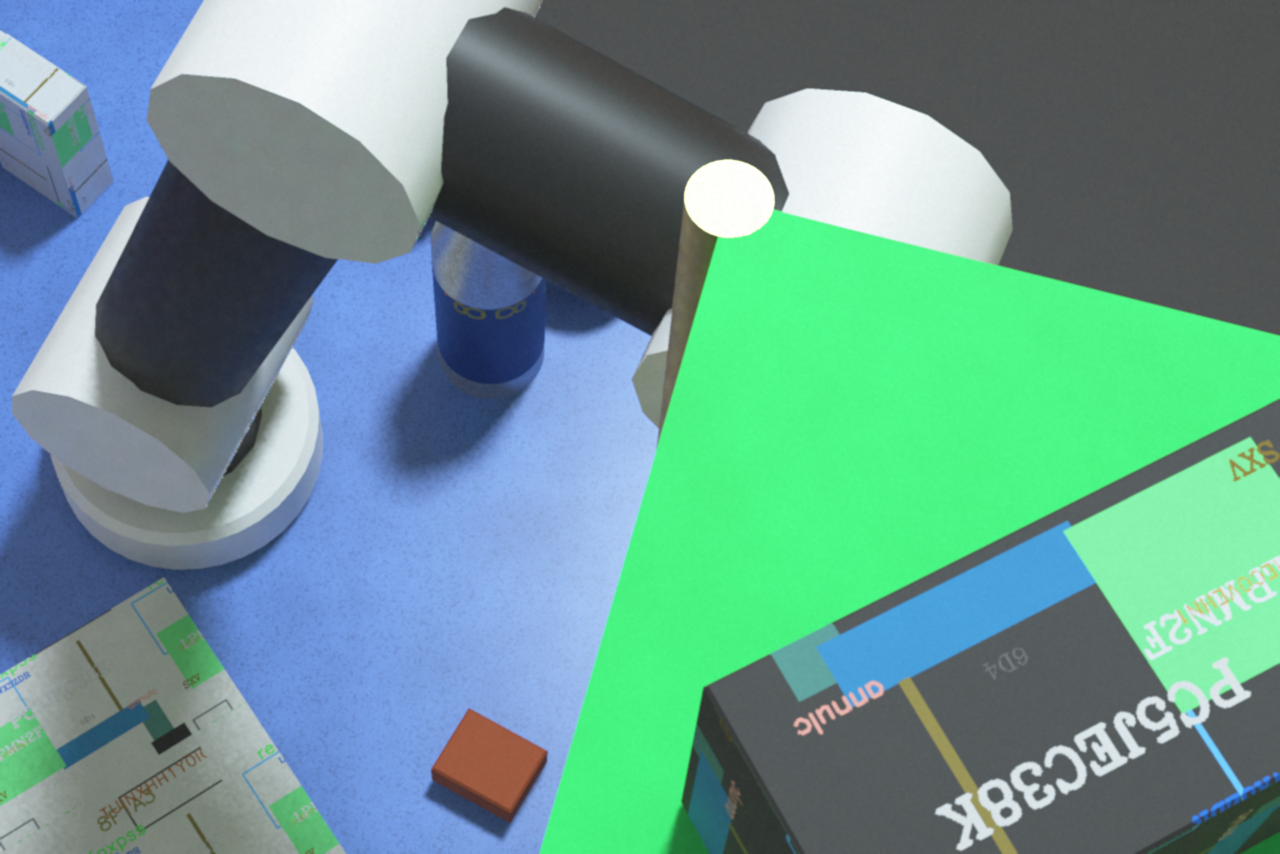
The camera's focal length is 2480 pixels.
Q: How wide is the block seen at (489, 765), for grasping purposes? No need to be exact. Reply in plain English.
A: Looks like 4 centimeters.
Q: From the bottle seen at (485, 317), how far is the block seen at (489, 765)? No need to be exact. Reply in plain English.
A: It comes to 19 centimeters.
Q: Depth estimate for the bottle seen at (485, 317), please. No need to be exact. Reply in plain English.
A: I'd estimate 106 centimeters.
